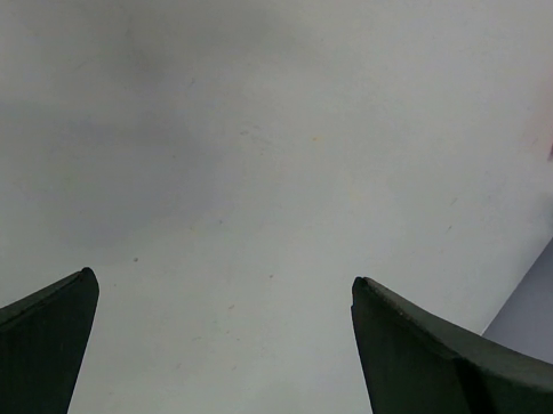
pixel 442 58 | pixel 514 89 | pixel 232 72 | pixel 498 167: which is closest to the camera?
pixel 232 72

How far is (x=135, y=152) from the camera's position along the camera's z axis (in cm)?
25.8

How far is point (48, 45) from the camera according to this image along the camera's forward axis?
8.24 inches

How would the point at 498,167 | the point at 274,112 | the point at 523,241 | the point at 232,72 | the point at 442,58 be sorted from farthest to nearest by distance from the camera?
the point at 523,241 → the point at 498,167 → the point at 442,58 → the point at 274,112 → the point at 232,72

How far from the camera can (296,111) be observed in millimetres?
310

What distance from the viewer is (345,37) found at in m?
0.304

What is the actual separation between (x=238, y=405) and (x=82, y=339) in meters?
0.349

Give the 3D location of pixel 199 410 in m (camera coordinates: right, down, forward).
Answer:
(-0.073, 0.193, 0.409)

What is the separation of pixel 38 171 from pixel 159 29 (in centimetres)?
10.0

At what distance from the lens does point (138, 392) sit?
353 millimetres

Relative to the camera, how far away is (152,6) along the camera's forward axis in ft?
0.749

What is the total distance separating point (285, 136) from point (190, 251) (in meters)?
0.105

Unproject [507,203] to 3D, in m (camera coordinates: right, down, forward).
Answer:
(0.269, -0.003, 0.542)

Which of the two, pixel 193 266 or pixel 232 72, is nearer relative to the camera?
pixel 232 72

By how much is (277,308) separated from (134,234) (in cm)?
16.6

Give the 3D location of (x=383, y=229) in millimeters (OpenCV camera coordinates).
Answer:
(100, 22, 430)

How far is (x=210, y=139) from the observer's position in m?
0.282

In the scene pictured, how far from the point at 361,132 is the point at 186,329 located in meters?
0.207

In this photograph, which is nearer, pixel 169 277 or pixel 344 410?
pixel 169 277

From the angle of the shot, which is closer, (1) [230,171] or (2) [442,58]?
(1) [230,171]

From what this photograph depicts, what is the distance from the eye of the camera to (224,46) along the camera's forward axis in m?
0.260

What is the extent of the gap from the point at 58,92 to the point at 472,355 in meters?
0.218

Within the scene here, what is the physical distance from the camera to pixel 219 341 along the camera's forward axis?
0.379 meters
